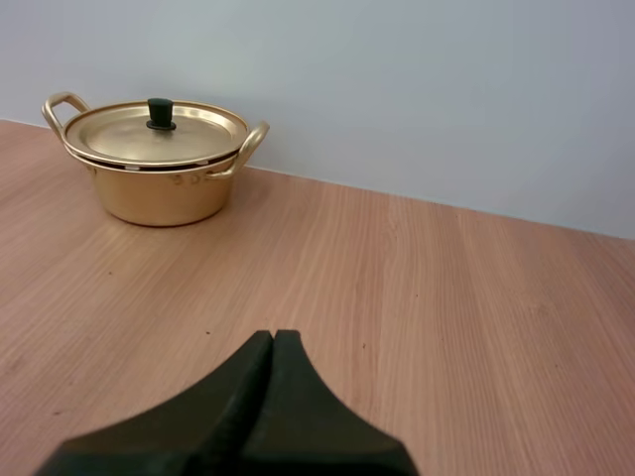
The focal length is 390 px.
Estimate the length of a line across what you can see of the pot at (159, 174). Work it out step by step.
True span ≈ 11.7 cm
Opposite edges: (147, 225), (156, 99)
Apparent span = √((156 − 147)² + (225 − 99)²) = 126 px
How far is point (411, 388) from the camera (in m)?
0.255
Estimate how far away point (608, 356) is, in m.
0.301
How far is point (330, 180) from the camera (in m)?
0.492
